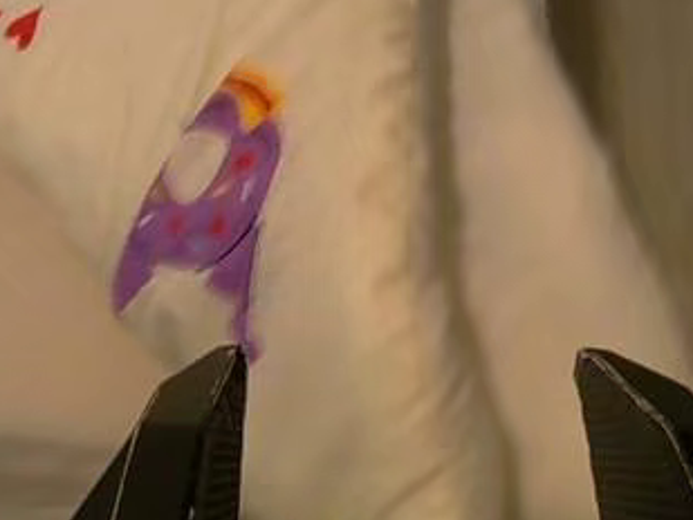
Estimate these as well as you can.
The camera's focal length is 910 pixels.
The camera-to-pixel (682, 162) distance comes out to ninety-nine centimetres.
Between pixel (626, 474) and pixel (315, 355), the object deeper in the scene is pixel (315, 355).
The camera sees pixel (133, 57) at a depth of forty-nine centimetres.
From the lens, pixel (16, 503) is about fifty-nine centimetres away.
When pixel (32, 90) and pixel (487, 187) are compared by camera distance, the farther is pixel (32, 90).
